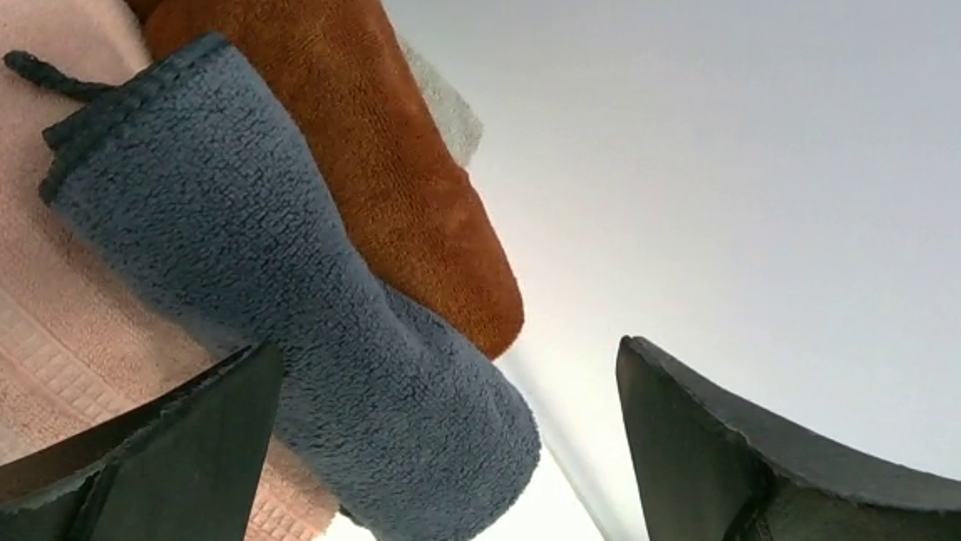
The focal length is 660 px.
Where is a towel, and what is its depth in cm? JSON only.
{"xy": [183, 175], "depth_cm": 13.5}
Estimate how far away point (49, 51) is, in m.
0.16
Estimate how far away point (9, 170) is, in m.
0.15
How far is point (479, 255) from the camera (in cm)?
21.5
